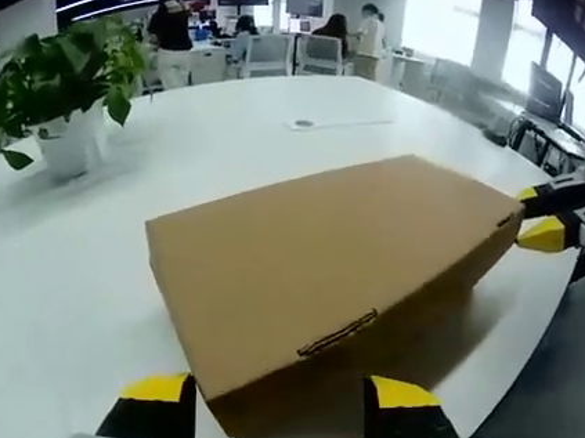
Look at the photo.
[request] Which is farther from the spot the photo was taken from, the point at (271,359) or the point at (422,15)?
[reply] point at (422,15)
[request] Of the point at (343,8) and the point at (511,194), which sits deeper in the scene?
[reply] point at (343,8)
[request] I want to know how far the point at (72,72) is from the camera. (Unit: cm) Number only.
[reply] 30
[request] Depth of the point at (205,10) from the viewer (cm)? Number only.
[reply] 463
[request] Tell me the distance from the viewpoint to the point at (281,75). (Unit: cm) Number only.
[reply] 267
